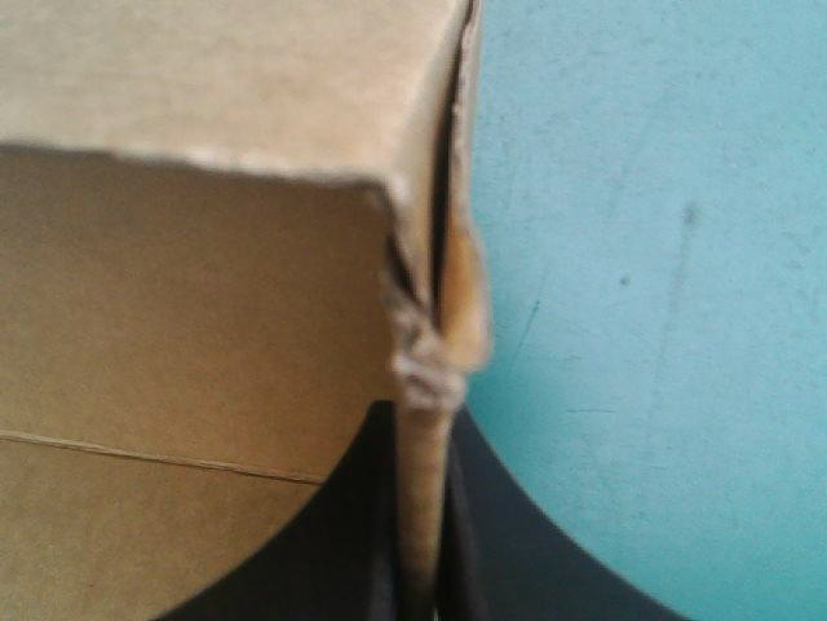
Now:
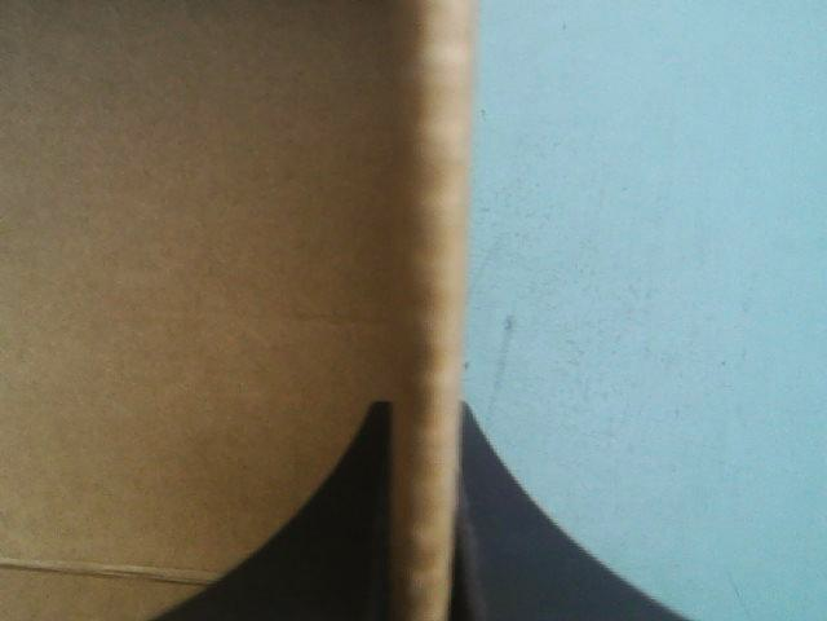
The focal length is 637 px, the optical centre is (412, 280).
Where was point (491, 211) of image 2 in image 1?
[651, 38]
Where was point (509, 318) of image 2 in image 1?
[688, 207]
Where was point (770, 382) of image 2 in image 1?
out of view
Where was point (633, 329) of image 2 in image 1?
out of view
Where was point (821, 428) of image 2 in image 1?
out of view
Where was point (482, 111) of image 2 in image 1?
out of view
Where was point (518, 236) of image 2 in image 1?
[697, 74]
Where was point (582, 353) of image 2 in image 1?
[808, 253]
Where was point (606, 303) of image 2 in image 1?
out of view
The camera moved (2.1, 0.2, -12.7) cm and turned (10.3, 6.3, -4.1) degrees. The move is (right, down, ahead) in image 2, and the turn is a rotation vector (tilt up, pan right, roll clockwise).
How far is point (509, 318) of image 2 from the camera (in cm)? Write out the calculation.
In image 1: (688, 207)
Lens distortion: small
With the camera's turn undone = (688, 207) rotated by (-10.3, -6.3, 4.1) degrees = (608, 339)
Disparity in x = 608 - 509 = 99 px
Pixels from centre = 608 - 412 = 196 px
Depth = (focal length * move right - pixels from centre * move ahead) / disparity = (637 * 2.1 - 196 * (-12.7)) / 99 = (1337.7 - (-2489.2)) / 99 = 3826.9 / 99 = 38.7 cm
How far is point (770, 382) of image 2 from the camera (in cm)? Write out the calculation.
In image 1: out of view, so can't triangulate
Estimated depth ≈ 38.8 cm
